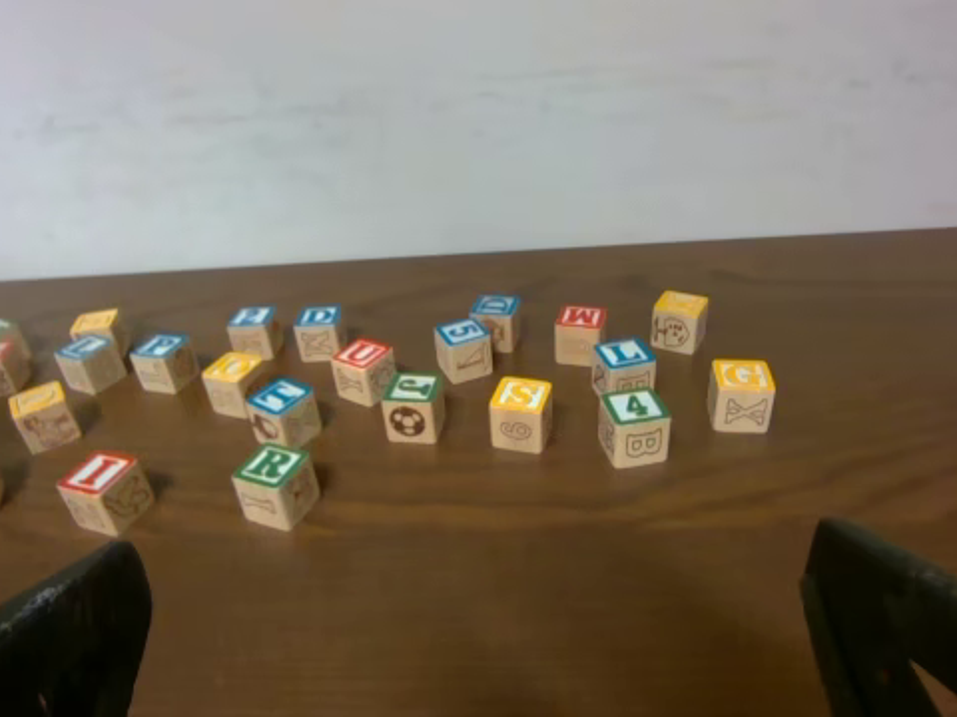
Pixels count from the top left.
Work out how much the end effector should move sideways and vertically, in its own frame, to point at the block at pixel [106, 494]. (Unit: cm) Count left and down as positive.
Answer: 18.2, 13.0
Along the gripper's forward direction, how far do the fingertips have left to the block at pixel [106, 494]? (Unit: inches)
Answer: 7.7
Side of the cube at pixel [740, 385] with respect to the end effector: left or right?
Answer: right
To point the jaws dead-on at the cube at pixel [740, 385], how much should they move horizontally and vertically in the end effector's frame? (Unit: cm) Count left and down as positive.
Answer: -15.2, 9.1
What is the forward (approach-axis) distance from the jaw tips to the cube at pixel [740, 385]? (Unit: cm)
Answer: 24.6
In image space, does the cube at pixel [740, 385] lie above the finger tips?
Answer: yes
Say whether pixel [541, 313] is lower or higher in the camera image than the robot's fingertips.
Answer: higher
